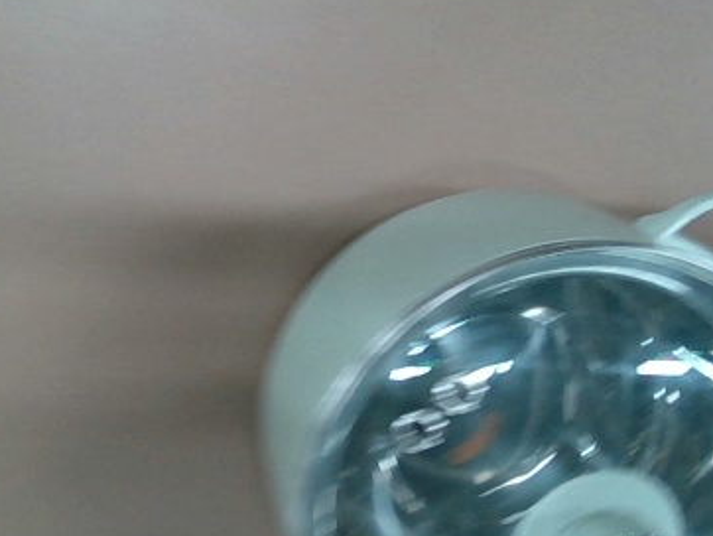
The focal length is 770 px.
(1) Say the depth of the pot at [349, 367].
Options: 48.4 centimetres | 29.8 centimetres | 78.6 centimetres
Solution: 29.8 centimetres
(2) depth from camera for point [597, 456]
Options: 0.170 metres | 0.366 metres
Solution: 0.366 metres
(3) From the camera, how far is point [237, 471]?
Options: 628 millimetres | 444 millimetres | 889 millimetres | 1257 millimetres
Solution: 444 millimetres
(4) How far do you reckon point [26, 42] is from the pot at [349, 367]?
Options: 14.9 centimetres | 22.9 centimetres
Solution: 22.9 centimetres
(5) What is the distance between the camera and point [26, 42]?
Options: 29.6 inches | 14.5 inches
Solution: 14.5 inches
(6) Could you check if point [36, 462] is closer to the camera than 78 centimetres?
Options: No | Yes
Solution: Yes
